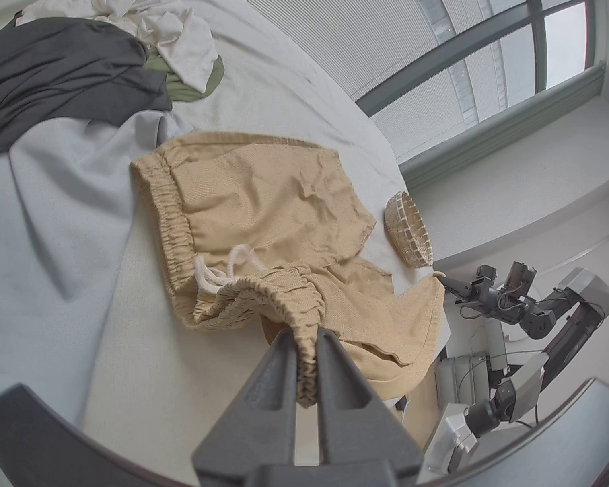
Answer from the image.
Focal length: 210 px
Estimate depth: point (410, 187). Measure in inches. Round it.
73
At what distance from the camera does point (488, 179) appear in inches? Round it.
58
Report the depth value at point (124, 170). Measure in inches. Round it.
6
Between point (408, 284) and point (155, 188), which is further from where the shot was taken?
point (408, 284)
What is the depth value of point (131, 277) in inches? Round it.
6
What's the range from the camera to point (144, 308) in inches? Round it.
6
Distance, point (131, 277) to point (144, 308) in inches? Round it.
1
